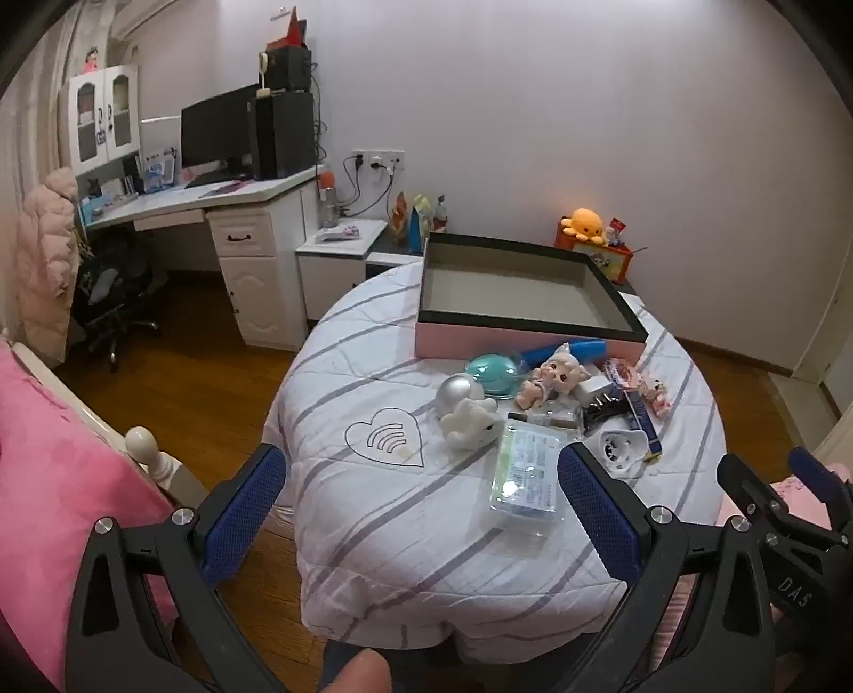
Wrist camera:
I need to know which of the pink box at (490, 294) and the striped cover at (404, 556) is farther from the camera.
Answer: Farther: the pink box
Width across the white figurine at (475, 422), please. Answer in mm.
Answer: roughly 47 mm
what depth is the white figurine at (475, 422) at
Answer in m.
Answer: Roughly 0.253 m from the viewpoint.
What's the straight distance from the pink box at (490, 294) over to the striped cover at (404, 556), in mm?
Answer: Approximately 368 mm.
